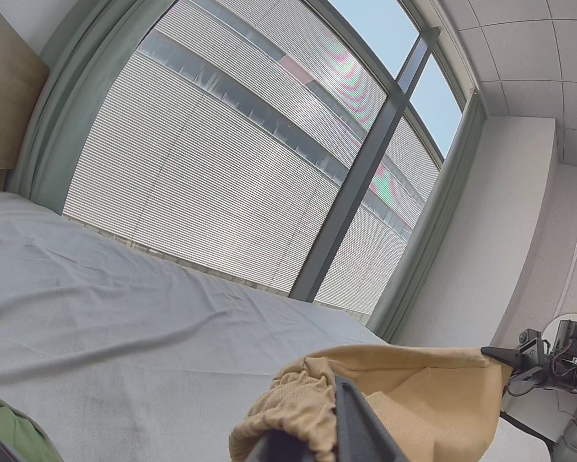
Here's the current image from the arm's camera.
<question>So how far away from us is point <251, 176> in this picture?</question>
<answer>1.24m</answer>
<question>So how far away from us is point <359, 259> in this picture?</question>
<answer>1.65m</answer>
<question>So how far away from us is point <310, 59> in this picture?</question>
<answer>1.24m</answer>
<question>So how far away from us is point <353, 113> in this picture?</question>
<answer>1.47m</answer>
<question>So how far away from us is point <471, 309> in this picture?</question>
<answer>1.47m</answer>
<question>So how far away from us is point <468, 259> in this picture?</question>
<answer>1.66m</answer>
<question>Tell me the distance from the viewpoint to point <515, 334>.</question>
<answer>1.49m</answer>
